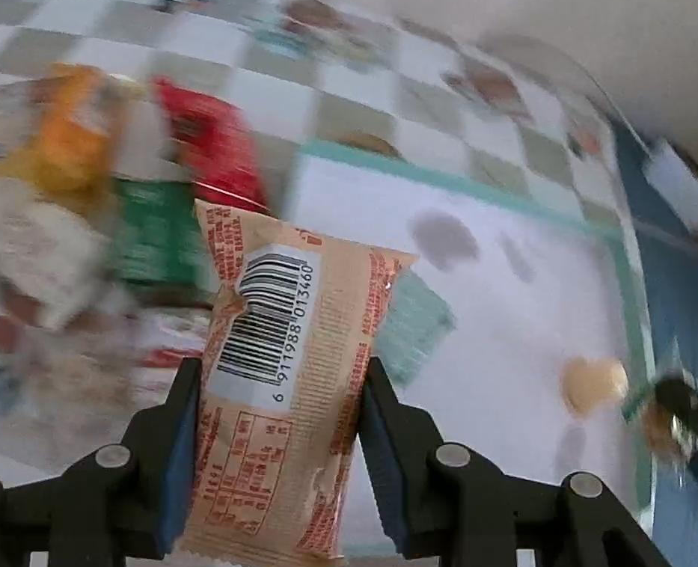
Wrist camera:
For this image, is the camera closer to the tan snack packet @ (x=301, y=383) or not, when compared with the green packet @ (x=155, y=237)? Yes.
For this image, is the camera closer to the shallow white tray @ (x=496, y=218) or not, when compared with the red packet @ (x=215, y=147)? No.
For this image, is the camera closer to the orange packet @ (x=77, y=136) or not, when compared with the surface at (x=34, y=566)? No.
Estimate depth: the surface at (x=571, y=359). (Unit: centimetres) 31.9 cm.
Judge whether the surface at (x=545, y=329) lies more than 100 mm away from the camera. Yes.
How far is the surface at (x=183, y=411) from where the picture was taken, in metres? 0.090 m.
